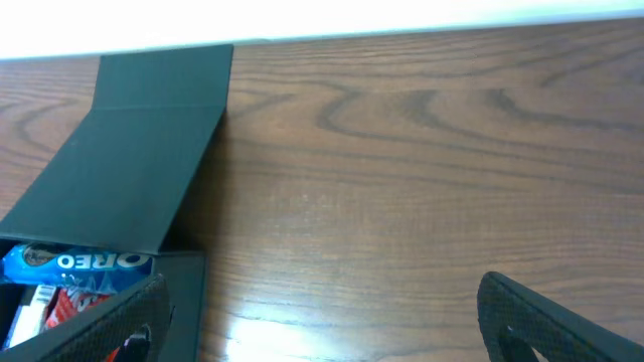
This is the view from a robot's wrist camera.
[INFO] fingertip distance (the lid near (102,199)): 323mm
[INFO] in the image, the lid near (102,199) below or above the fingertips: Above
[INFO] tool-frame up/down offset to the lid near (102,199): Down: 85mm
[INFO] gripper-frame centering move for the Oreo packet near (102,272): Left: 207mm, then down: 137mm
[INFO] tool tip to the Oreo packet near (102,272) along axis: 170mm
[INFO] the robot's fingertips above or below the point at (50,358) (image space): Above
